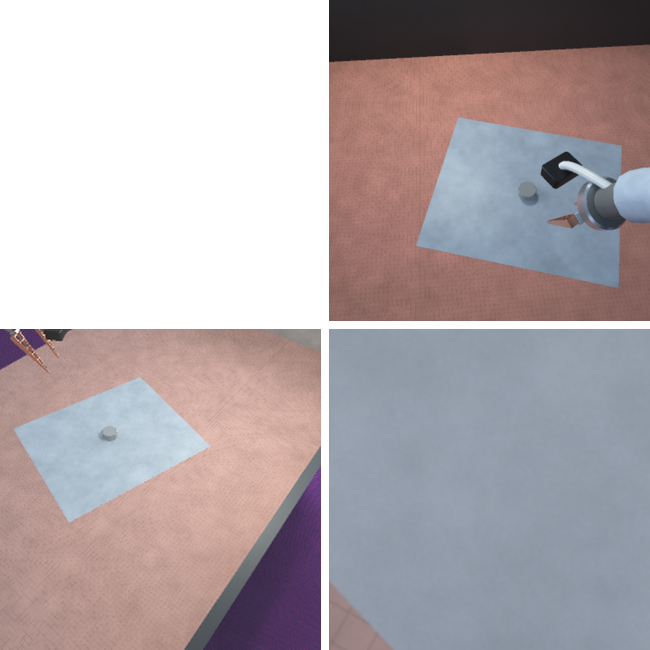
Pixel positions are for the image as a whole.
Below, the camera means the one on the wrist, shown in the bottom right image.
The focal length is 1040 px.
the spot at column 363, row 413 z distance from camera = 28.0 cm
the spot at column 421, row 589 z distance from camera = 28.0 cm
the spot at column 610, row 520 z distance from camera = 27.3 cm
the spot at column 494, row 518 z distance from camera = 27.7 cm
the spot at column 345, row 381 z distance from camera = 28.1 cm
